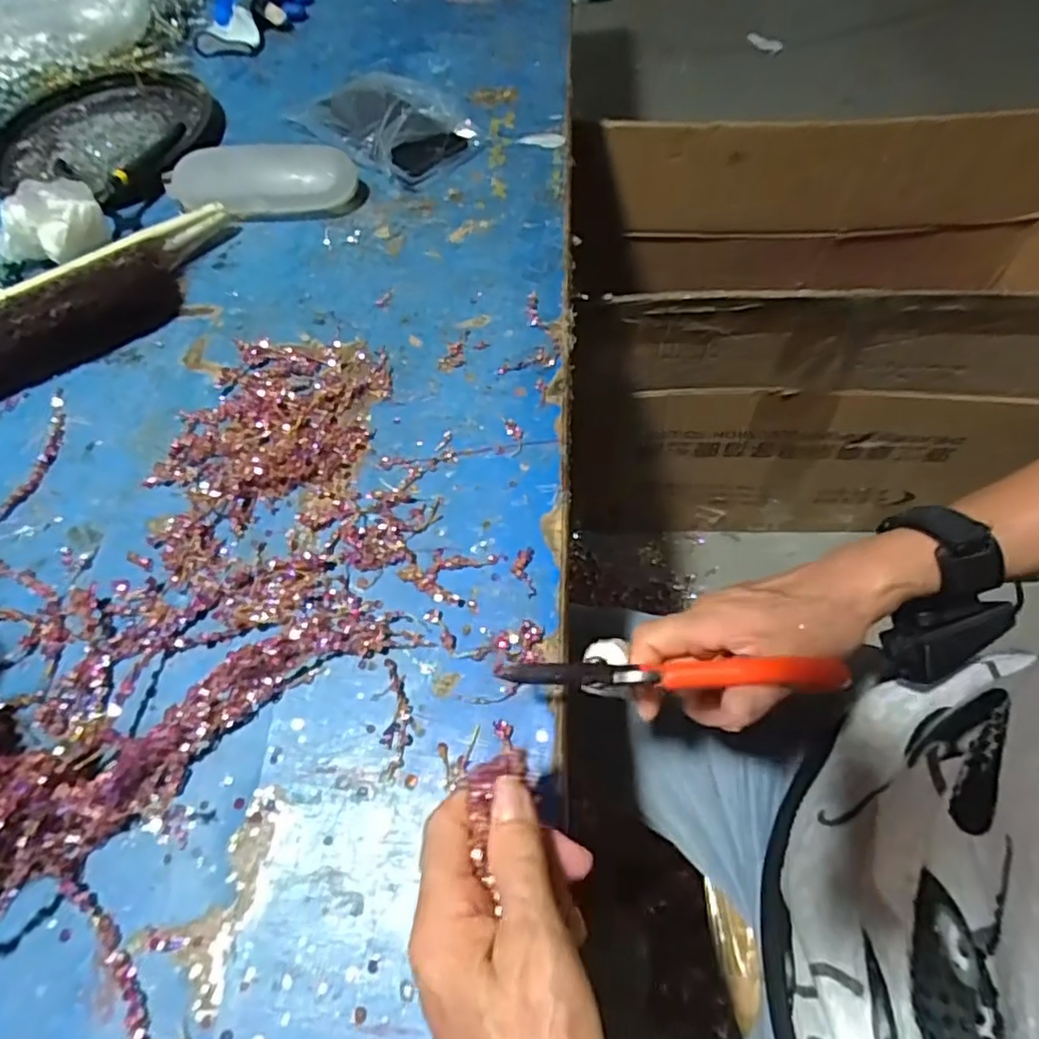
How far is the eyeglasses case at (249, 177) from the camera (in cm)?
56.5
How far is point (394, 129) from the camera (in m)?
0.598
